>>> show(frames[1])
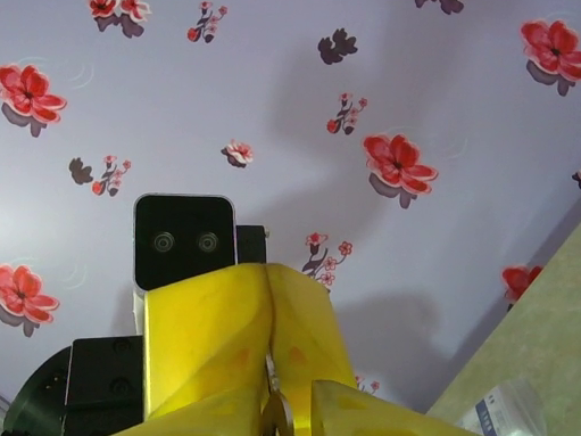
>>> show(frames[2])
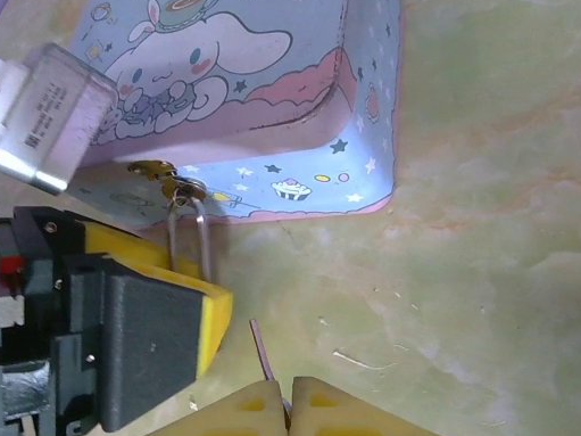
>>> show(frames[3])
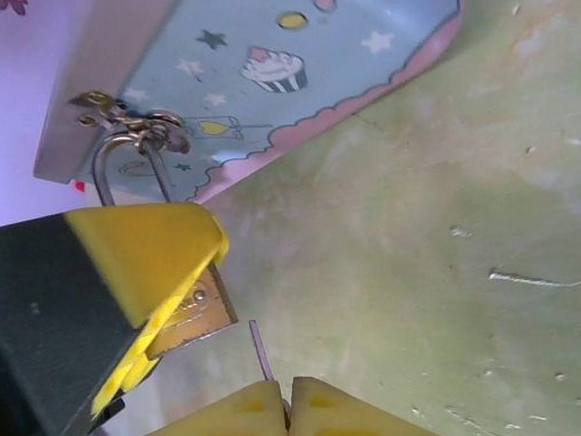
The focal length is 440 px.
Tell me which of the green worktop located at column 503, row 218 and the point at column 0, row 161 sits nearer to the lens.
green worktop located at column 503, row 218

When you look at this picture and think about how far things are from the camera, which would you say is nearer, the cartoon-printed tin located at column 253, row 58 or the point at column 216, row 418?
point at column 216, row 418

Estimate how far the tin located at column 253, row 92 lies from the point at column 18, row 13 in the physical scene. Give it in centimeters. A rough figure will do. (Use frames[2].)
57

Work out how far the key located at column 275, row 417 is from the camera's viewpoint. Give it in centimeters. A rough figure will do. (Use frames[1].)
9

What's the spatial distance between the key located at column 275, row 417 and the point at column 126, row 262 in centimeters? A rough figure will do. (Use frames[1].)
62

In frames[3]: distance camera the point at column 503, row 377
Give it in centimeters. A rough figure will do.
10

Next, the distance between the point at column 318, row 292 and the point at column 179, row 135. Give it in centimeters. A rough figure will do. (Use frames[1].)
59

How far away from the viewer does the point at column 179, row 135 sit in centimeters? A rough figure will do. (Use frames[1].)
66

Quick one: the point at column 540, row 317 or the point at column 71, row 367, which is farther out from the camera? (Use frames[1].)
point at column 540, row 317

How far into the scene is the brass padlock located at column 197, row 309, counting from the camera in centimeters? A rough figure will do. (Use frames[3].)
13

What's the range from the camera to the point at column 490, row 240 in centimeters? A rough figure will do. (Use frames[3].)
11

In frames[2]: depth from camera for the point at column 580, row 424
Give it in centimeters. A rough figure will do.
14

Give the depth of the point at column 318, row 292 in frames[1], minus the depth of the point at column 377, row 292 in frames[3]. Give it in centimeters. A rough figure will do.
-3

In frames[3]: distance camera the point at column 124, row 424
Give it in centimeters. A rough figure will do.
36

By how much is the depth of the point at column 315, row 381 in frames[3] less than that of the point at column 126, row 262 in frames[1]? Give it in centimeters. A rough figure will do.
57

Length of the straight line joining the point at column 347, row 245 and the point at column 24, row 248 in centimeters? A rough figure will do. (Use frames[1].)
49

